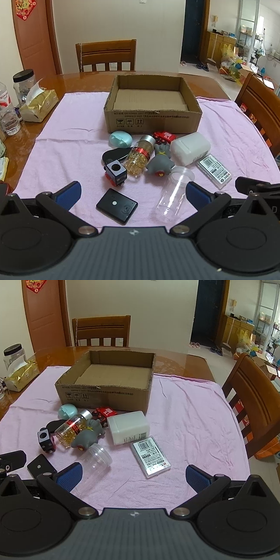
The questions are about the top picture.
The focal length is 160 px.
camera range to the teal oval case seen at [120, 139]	39.1 cm
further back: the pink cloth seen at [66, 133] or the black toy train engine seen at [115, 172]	the pink cloth
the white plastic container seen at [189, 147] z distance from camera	34.7 cm
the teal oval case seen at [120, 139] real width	6.0 cm
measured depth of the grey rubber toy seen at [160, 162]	32.3 cm
